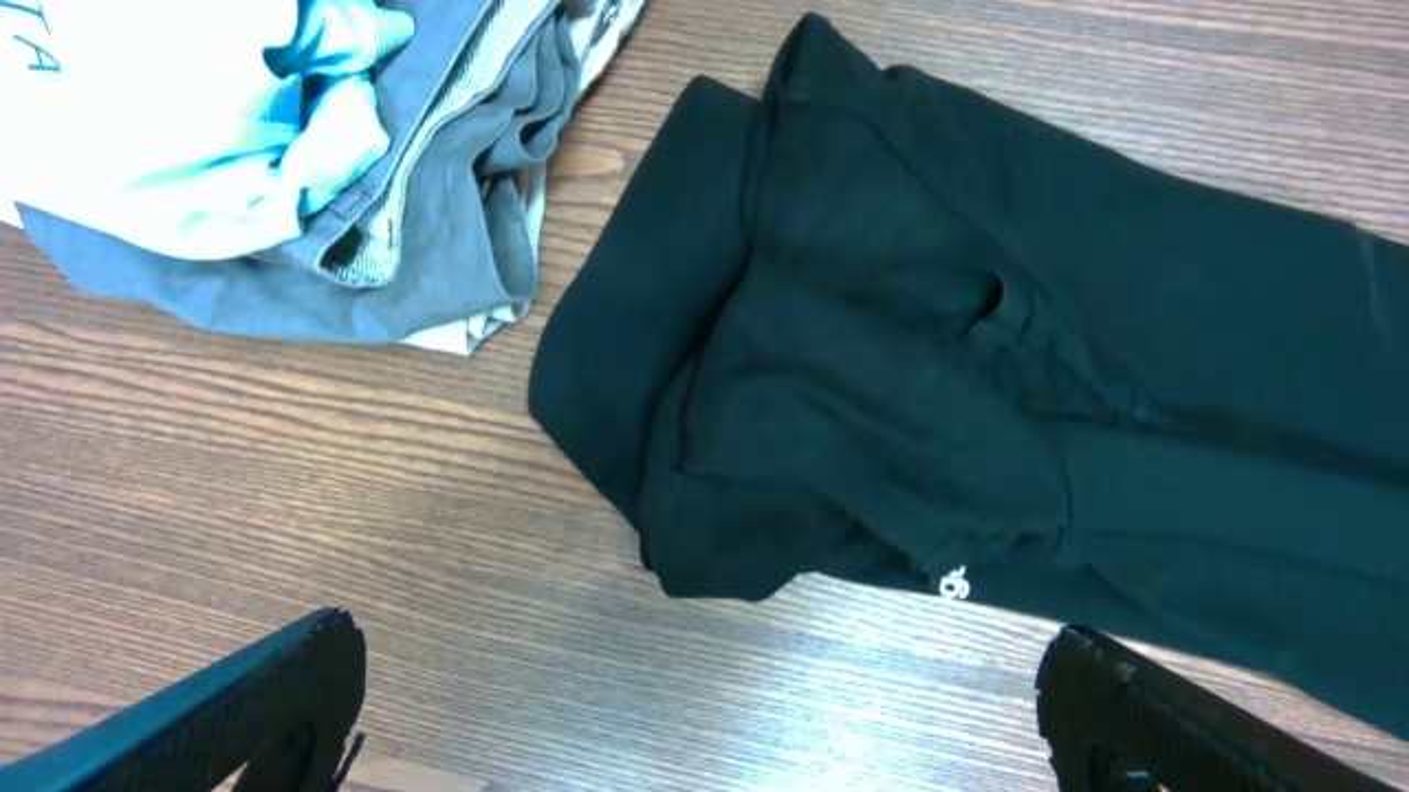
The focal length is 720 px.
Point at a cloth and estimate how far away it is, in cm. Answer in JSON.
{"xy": [956, 361], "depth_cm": 29.9}
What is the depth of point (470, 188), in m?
0.23
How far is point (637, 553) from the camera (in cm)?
31.2
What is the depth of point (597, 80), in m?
0.32
